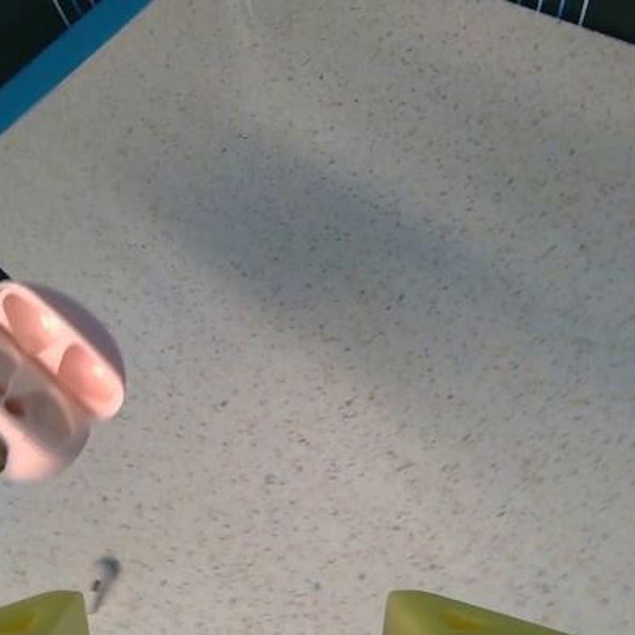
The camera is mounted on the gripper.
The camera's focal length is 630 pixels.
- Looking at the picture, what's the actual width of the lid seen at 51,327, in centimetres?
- 2.0 cm
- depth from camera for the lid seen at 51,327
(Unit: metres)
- 0.171 m
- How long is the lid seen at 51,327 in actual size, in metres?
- 0.045 m
